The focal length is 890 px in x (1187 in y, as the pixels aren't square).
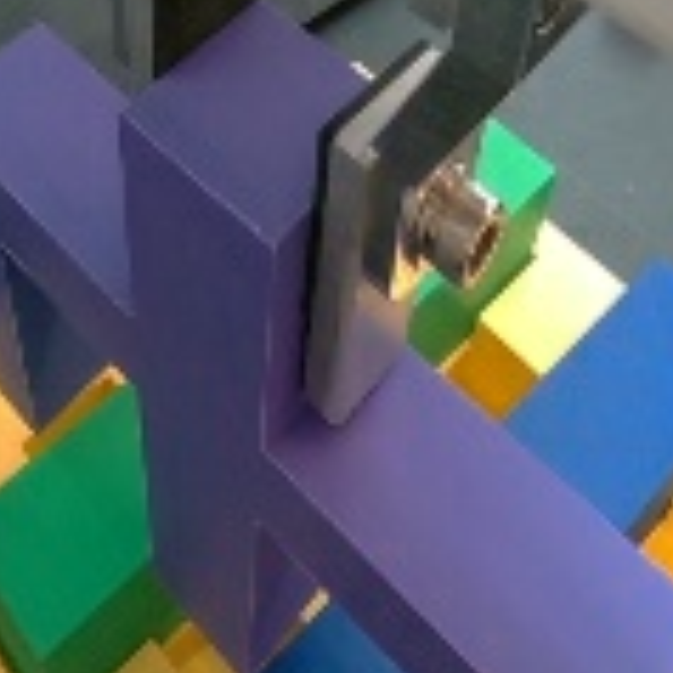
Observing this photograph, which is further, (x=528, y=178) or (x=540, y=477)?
(x=528, y=178)

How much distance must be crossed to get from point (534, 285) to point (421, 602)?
7.48 inches

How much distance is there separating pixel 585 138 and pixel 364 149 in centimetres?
35.7

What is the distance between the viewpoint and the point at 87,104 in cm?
18.1

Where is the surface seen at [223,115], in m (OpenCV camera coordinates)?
(-0.017, -0.024, 0.130)

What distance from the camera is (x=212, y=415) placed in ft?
0.48

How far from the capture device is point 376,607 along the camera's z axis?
140 millimetres

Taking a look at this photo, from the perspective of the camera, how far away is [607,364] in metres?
0.26

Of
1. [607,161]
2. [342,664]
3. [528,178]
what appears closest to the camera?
[342,664]

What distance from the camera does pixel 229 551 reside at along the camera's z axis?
0.17 metres

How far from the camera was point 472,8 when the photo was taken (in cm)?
10.5

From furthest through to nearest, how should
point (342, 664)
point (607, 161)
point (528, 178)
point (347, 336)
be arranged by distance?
1. point (607, 161)
2. point (528, 178)
3. point (342, 664)
4. point (347, 336)

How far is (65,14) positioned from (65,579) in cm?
23.9

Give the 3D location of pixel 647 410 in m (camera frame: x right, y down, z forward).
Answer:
(0.082, 0.016, 0.250)

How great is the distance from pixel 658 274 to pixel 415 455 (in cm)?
15.9

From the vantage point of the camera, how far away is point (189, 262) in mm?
132

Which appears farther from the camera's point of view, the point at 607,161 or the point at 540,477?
the point at 607,161

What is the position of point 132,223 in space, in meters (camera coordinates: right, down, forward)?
(-0.032, -0.013, 0.138)

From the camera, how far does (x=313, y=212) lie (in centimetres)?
12.2

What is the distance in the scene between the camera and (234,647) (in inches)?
7.36

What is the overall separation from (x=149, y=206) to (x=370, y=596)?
57 millimetres

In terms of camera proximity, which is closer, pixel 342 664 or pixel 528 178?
pixel 342 664

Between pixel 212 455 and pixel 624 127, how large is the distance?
1.155ft
